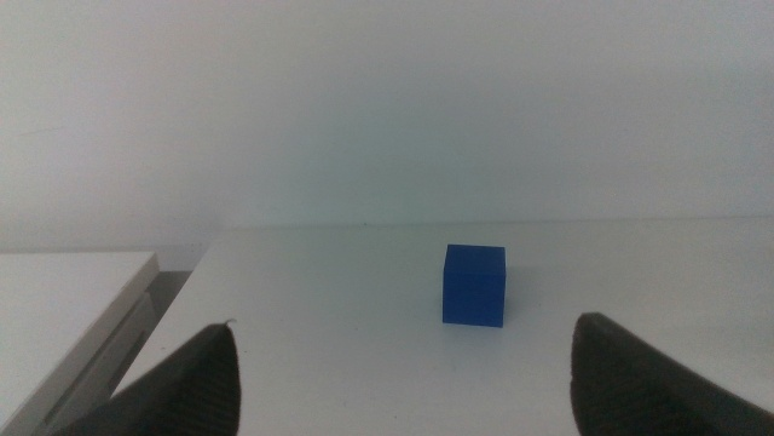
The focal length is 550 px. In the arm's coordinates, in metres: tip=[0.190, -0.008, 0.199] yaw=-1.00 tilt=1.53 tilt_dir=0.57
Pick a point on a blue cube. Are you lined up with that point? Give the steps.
Blue cube: pixel (474, 268)
Where the gripper would land if lowered vertically: below the picture
Gap right in the picture ≈ 0.068 m
Gap up in the picture ≈ 0.298 m
Picture right, in the arm's axes = (cos(yaw), sin(yaw)) = (cos(-1.00), sin(-1.00)) = (0.540, -0.841)
Picture up, in the arm's axes = (-sin(yaw), cos(yaw)) = (0.841, 0.540)
Move = gap right × picture right + gap up × picture up = 0.068 × (0.540, -0.841) + 0.298 × (0.841, 0.540) = (0.287, 0.104) m
Goal = tip + move = (0.190, -0.008) + (0.287, 0.104) = (0.477, 0.096) m
Distance to move = √(0.287² + 0.104²) = 0.305 m
Lined up (within 0.02 m)? 0.305 ≥ 0.02, so no
